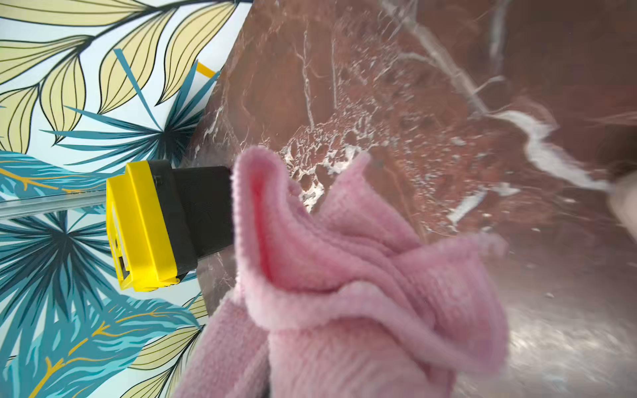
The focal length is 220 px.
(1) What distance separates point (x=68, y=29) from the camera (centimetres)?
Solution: 29.0 cm
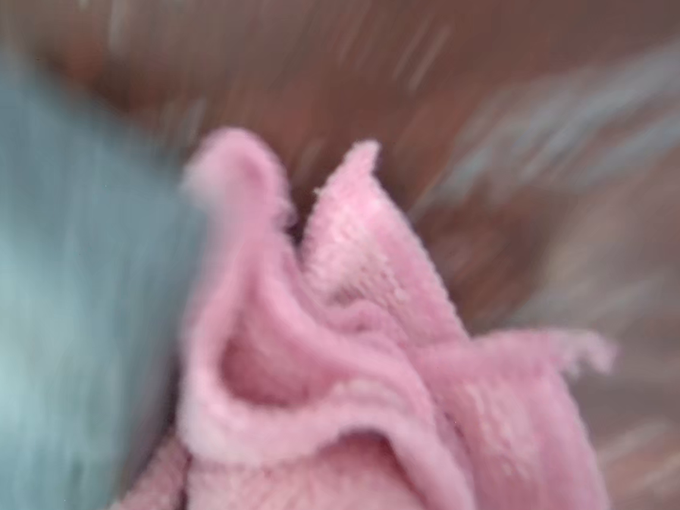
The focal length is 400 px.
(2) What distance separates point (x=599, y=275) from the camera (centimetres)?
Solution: 7.5 cm
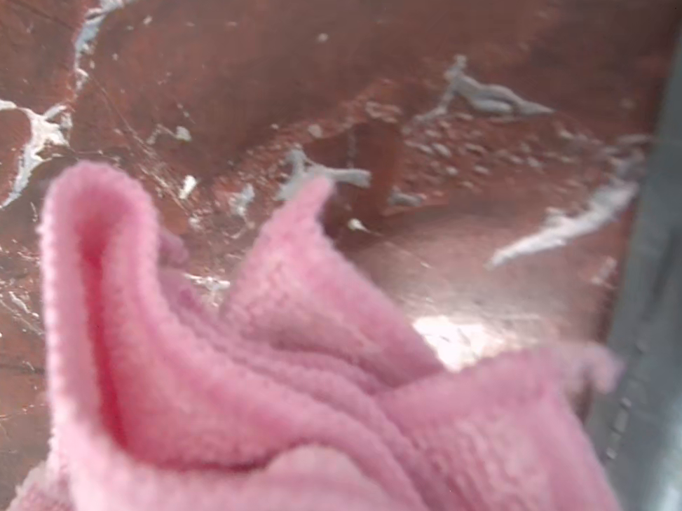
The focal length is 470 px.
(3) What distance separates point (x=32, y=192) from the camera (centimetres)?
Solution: 15.0 cm
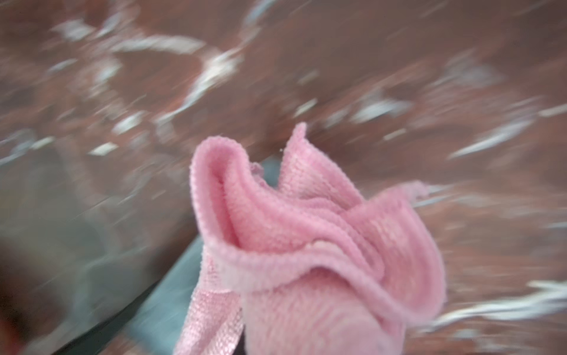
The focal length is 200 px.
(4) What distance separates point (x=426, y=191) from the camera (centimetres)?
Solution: 11.8 cm
